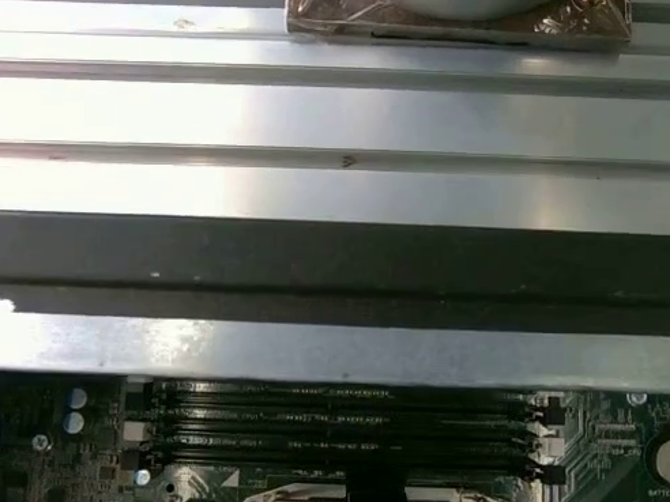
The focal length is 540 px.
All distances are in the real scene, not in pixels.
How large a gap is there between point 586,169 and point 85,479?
0.249 m

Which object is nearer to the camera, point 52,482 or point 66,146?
point 52,482

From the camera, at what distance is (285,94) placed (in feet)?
0.835

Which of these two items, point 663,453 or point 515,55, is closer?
point 663,453

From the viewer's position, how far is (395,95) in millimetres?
255

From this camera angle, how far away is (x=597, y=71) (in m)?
0.257

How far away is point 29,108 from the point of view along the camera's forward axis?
252 millimetres

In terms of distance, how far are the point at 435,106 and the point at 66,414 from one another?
0.667 feet

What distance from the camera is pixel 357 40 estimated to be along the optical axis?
259 mm

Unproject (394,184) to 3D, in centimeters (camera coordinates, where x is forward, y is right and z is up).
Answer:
(24.8, 2.7, 3.0)

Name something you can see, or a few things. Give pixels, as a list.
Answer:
- case wall (347,272)

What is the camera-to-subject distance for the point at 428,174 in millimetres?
249

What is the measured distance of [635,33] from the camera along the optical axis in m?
0.260

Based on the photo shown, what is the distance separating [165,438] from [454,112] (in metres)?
0.187

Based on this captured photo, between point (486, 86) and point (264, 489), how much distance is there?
0.202 meters

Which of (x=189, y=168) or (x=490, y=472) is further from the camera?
(x=189, y=168)

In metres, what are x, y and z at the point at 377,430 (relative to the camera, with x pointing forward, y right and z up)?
(0.201, 0.016, -0.068)

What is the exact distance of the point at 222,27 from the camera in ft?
0.856
